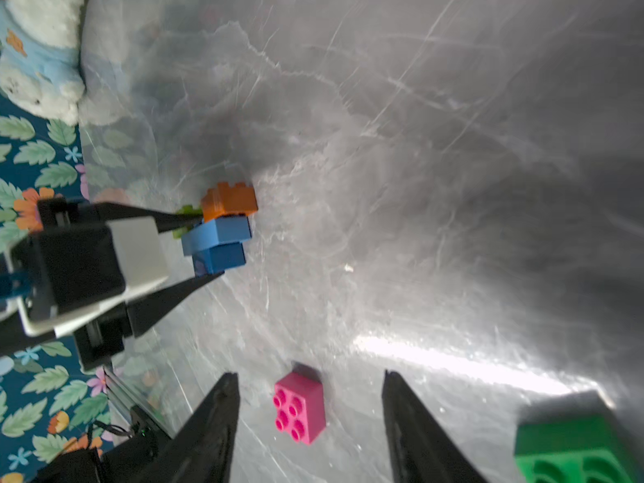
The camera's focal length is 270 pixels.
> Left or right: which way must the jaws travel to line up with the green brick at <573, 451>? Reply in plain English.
To bring the tool in line with the green brick at <573, 451>, nudge it right.
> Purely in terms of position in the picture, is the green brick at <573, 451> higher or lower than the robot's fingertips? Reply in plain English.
In the picture, the green brick at <573, 451> appears lower than the robot's fingertips.
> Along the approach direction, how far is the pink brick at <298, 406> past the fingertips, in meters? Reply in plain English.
Projected onto the approach axis, the distance from the fingertips to the pink brick at <298, 406> comes to 0.055 m.
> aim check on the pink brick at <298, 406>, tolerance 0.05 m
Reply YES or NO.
NO.
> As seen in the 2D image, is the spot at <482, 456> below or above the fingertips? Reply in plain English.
In the 2D image, the spot at <482, 456> is below the fingertips.
